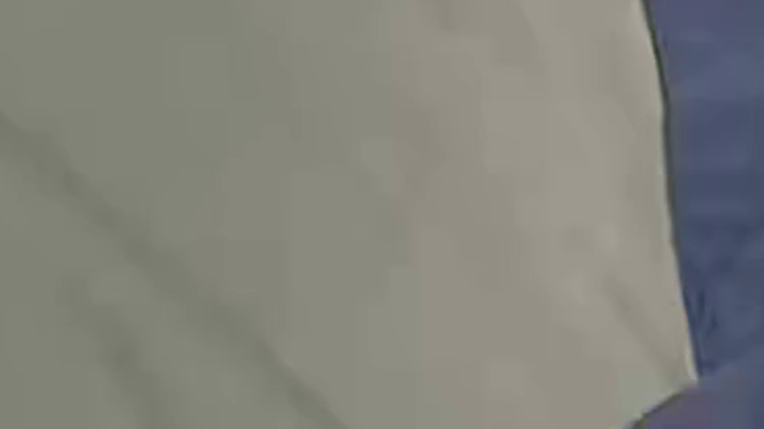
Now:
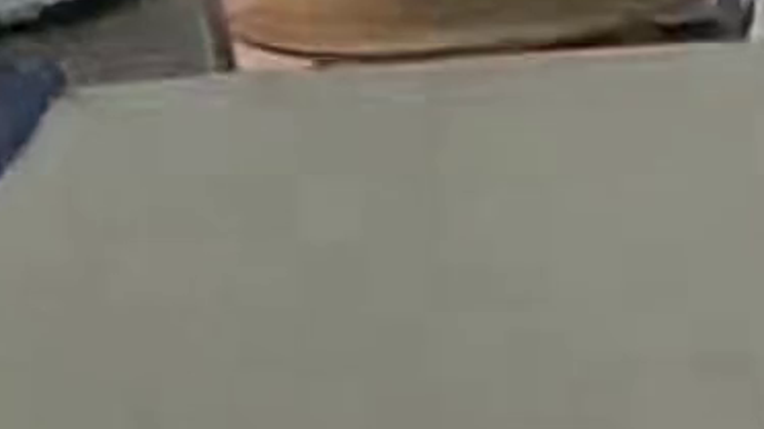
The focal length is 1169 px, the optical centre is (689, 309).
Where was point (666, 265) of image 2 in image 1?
out of view
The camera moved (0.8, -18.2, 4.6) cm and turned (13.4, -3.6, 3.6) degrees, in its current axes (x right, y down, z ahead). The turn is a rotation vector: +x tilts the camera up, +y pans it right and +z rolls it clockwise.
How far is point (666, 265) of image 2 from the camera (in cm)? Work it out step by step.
Match in image 1: out of view, so can't triangulate
Estimated depth: about 62.4 cm
